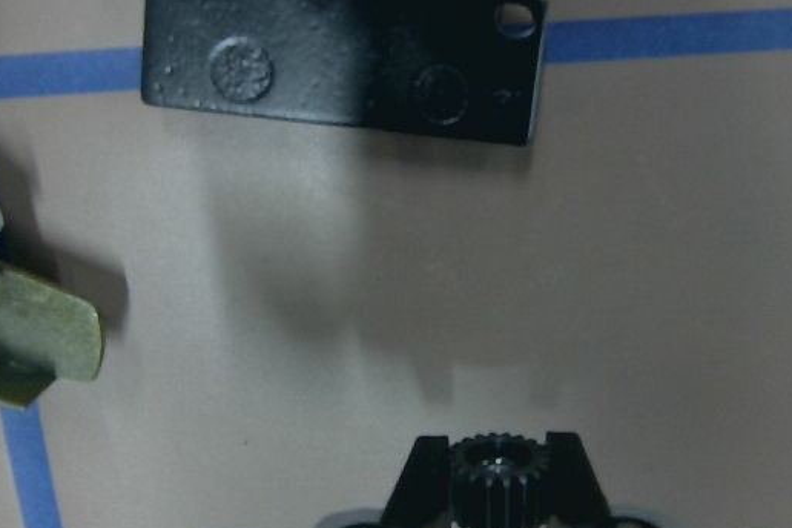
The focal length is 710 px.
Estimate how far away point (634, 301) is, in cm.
18.8
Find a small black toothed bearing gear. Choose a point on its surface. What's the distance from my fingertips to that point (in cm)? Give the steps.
Where the fingertips would meet: at (490, 477), depth ≈ 16.0 cm
Small black toothed bearing gear: at (498, 468), depth ≈ 13.7 cm
Forward = object depth - fingertip depth = 13.7 - 16.0 = -2.3 cm
Right of the fingertips ≈ 0.0 cm
Down from the fingertips ≈ -1.0 cm
Total distance = √(forward² + right² + down²) = √((-2.3)² + 0.0² + (-1.0)²) = 2.5 cm
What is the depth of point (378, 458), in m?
0.193
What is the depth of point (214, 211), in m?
0.176
